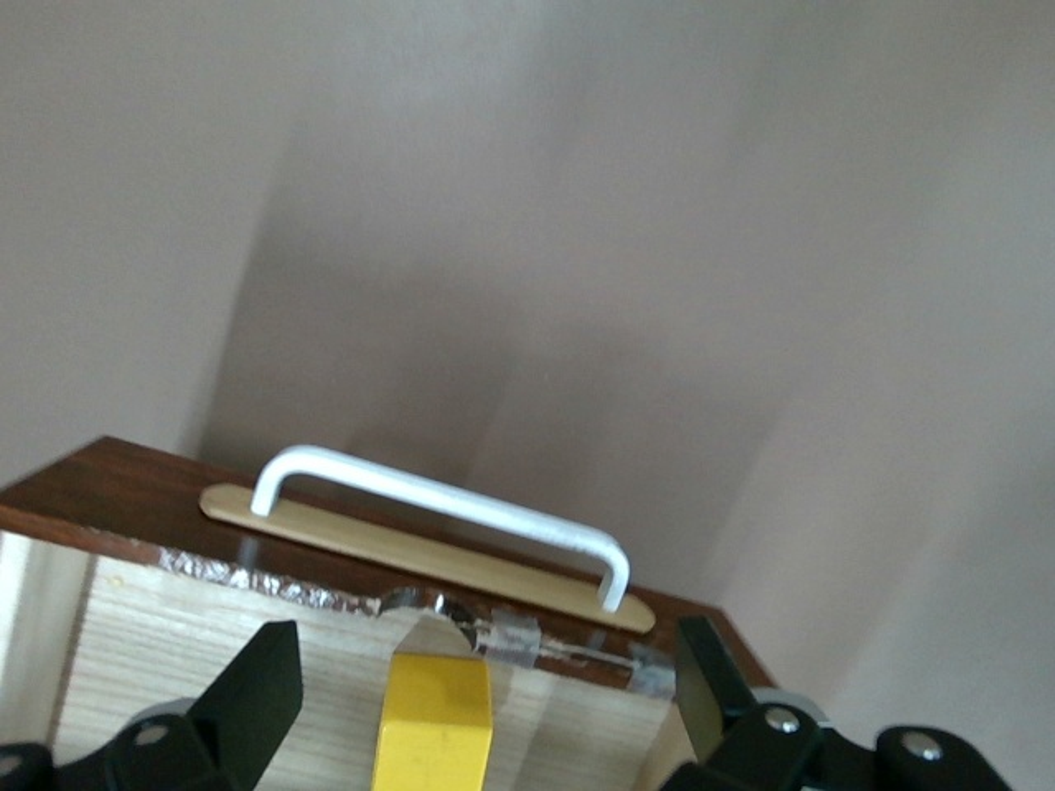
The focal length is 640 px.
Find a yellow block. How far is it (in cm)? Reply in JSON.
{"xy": [434, 740], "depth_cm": 27.7}
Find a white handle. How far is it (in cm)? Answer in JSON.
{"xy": [302, 460], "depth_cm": 25.9}
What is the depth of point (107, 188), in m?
0.357
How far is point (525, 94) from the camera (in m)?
0.363
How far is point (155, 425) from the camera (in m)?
0.395
